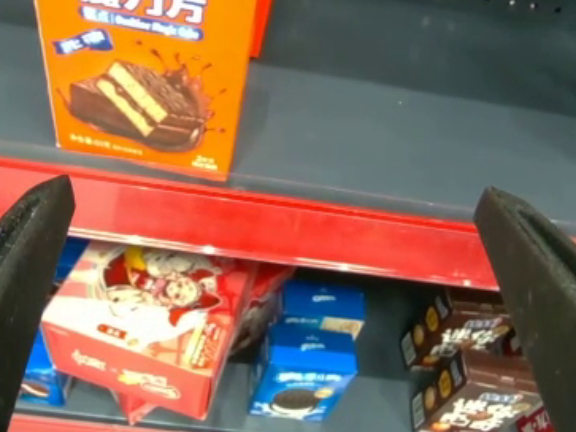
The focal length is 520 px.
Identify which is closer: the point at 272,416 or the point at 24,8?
the point at 24,8

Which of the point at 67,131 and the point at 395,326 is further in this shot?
the point at 395,326

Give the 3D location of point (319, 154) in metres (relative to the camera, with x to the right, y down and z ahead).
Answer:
(0.019, -0.038, 0.328)

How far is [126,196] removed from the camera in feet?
0.950

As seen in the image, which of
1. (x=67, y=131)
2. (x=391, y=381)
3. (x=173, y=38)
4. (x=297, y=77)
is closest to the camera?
(x=173, y=38)

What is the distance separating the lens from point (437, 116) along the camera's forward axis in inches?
15.17

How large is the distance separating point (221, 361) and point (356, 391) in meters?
0.285

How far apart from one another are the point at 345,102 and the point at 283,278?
0.258 m

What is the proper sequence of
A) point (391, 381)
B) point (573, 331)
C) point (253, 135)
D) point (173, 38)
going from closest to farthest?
point (573, 331)
point (173, 38)
point (253, 135)
point (391, 381)

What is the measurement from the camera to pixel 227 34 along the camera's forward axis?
232 mm

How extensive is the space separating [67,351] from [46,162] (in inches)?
8.46

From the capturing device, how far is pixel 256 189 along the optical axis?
0.301 m

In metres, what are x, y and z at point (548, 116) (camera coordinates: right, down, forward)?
(0.197, -0.075, 0.418)

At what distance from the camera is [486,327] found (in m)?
0.624

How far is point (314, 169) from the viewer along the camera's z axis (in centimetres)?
31.8

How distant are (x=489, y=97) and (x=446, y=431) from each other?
0.410 m

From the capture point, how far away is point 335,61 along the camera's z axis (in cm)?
40.8

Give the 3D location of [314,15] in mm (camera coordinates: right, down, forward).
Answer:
(22, -172, 452)

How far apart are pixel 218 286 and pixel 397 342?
13.98 inches

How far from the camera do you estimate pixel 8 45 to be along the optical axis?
0.338 meters

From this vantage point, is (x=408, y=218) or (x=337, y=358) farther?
(x=337, y=358)

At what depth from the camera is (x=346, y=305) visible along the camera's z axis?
58.8cm

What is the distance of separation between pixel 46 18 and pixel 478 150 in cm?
28.1
